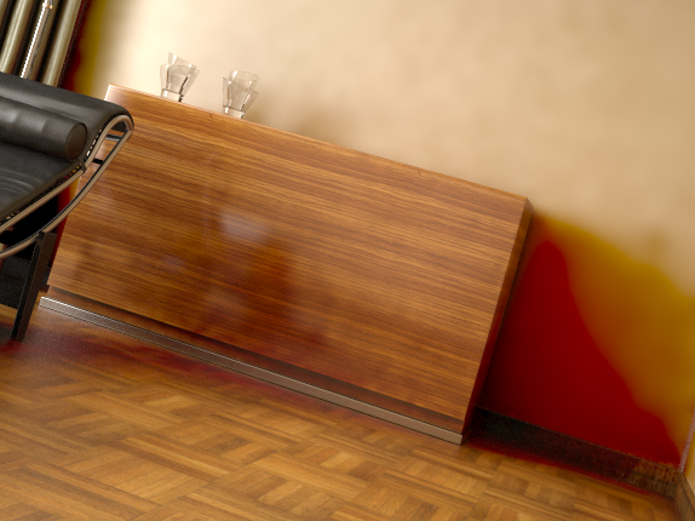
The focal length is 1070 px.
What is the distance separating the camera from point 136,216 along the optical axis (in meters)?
4.09

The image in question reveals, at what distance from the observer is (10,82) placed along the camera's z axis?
11.9 feet

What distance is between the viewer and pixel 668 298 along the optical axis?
4.06 m

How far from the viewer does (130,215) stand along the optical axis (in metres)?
4.10

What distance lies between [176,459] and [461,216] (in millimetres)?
1657

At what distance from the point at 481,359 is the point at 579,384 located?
559 millimetres

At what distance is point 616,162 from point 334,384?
1.39 metres

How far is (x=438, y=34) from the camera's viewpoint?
4.30 meters

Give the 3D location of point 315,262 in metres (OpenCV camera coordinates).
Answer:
(-0.12, 0.00, 3.93)

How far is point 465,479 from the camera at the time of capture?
323 cm

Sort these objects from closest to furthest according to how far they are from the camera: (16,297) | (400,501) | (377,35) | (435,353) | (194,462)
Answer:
(194,462)
(400,501)
(16,297)
(435,353)
(377,35)

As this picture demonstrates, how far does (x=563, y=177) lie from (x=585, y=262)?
13.4 inches

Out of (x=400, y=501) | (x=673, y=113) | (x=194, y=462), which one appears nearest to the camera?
(x=194, y=462)

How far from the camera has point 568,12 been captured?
13.7ft

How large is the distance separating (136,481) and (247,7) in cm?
273

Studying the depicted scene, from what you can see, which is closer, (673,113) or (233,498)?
(233,498)

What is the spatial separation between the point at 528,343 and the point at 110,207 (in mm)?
1691

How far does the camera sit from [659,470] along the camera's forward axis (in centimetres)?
404

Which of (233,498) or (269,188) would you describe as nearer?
(233,498)

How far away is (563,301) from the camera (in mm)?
4151

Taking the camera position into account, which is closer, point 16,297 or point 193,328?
point 16,297

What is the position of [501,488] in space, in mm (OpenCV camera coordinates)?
(461, 675, 3245)

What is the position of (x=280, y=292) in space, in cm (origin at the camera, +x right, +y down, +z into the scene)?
(-24, 11, 395)
